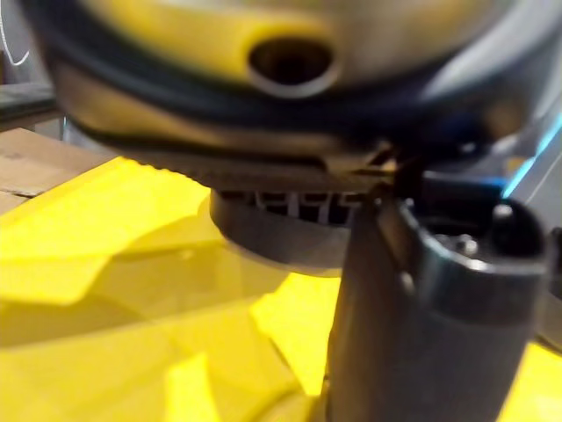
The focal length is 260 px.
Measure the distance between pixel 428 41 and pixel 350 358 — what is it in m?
0.07

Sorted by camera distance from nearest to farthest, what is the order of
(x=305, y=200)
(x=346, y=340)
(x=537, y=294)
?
1. (x=537, y=294)
2. (x=346, y=340)
3. (x=305, y=200)

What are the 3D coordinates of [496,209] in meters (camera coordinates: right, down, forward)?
(0.038, -0.003, 0.049)

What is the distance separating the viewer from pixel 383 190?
0.195 feet

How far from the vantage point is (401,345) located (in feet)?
0.16

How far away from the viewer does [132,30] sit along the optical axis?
4.3 cm

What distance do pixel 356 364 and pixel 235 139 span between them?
2.27 inches

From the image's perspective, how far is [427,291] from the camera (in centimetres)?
4.4

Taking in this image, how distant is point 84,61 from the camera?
0.148 ft

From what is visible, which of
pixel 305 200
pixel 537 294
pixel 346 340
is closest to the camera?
pixel 537 294

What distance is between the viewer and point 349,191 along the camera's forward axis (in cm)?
8.0

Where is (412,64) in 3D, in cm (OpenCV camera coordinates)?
(2.0, -2.7, 4.5)

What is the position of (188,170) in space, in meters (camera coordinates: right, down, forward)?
(-0.026, -0.014, 0.065)

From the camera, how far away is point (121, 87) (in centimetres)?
4.7

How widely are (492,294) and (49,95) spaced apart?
0.26m

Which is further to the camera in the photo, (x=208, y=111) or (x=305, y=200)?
(x=305, y=200)

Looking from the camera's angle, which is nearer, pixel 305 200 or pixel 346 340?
pixel 346 340

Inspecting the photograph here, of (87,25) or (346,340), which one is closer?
(87,25)

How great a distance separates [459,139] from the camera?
0.05 meters

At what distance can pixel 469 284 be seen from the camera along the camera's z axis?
0.04 meters

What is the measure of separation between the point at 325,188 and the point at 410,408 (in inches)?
2.19
